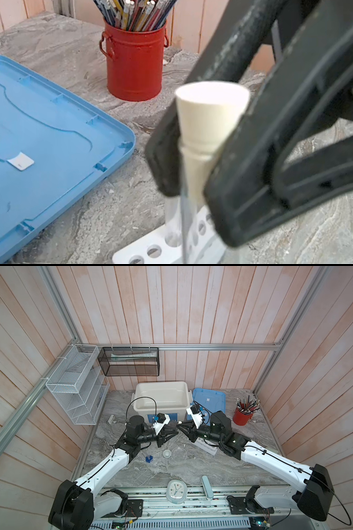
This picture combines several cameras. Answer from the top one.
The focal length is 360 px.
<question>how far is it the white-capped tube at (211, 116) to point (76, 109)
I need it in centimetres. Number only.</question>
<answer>50.4</answer>
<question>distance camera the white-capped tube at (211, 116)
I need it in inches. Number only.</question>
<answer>2.7</answer>
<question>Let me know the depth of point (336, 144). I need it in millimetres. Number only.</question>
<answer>89</answer>
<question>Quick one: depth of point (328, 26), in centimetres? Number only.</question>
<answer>7.1</answer>
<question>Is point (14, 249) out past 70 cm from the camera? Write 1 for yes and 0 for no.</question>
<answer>0</answer>
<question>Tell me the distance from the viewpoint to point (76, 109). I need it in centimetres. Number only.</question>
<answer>55.0</answer>
